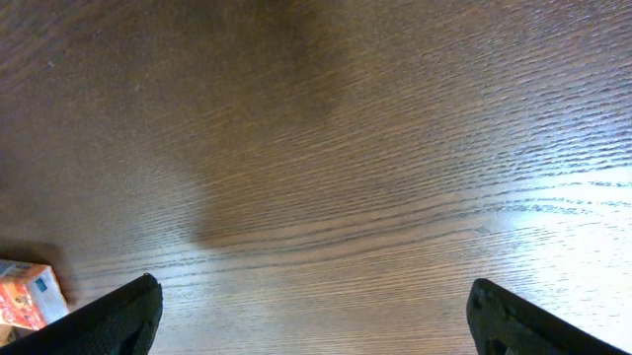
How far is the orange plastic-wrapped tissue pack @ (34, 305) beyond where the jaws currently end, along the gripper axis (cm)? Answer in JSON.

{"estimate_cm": 11.8}

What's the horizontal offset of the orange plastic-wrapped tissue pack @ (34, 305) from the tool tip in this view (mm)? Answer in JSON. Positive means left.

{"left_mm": 227}

